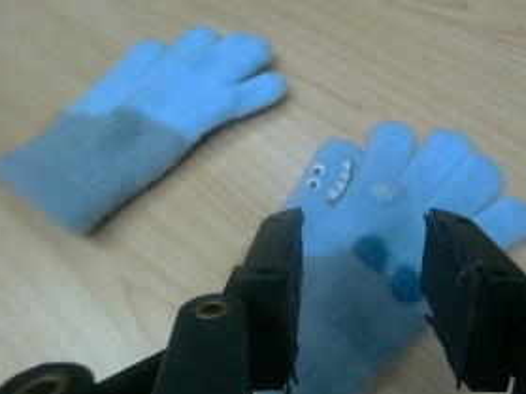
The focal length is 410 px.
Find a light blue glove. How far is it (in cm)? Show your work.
Position in the image: (178, 89)
Edges: (25, 198), (258, 37)
Apparent size = sqrt((258 - 25)^2 + (198 - 37)^2) = 283 px
True size ≈ 13.2 cm
Distance from the camera = focal length * true size / apparent size = 410 * 13.2 / 283 = 19.1 cm
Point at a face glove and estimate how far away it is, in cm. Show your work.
Position in the image: (366, 193)
Edges: (292, 195), (423, 326)
Apparent size = sqrt((423 - 292)^2 + (326 - 195)^2) = 185 px
True size ≈ 7.5 cm
Distance from the camera = focal length * true size / apparent size = 410 * 7.5 / 185 = 16.6 cm
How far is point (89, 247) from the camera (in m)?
0.170
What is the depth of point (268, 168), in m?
0.183
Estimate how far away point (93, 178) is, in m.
0.173
